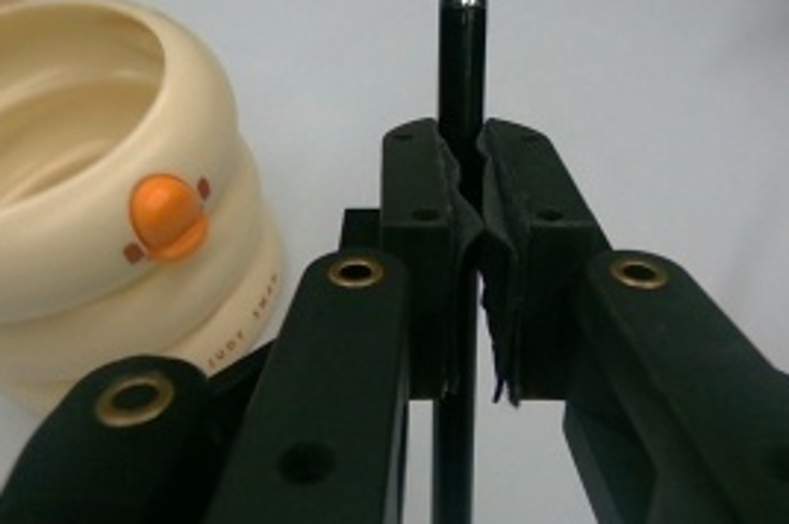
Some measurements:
What's the camera depth reading for the orange knob located at <169, 216>, in m? Leave out the unit.
0.146

Let's figure out how wide the orange knob located at <169, 216> is. Use m. Leave out the unit.
0.016

